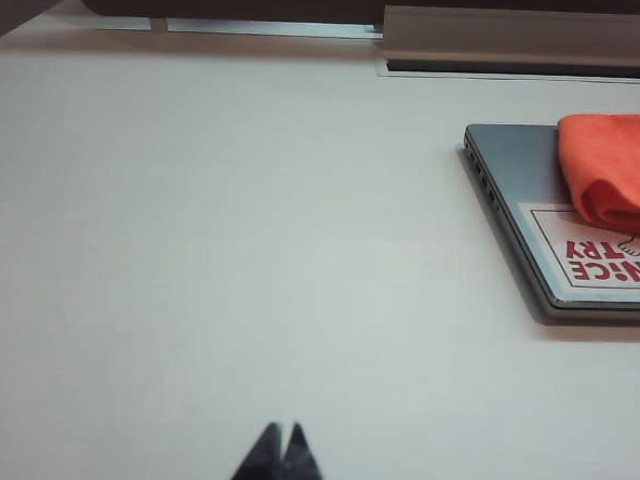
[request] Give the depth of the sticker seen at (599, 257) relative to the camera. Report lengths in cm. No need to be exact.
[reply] About 30 centimetres.
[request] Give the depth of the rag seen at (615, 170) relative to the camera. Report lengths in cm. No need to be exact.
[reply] About 33 centimetres.
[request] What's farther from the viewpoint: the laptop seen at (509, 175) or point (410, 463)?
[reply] The laptop seen at (509, 175).
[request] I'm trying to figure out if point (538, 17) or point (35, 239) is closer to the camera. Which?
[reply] Point (35, 239).
